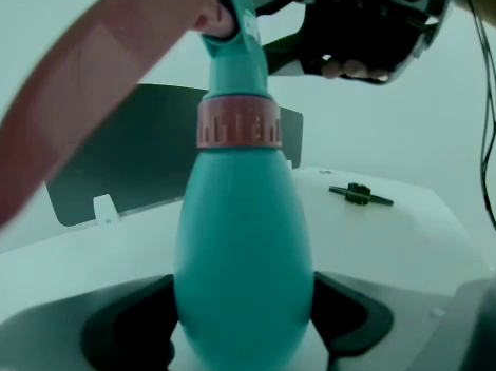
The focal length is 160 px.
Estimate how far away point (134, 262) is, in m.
0.17
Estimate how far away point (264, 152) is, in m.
0.07
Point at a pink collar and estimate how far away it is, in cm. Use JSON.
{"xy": [239, 123], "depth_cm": 7.1}
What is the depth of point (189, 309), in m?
0.07
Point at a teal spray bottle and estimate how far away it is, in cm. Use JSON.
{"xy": [241, 264], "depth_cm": 6.5}
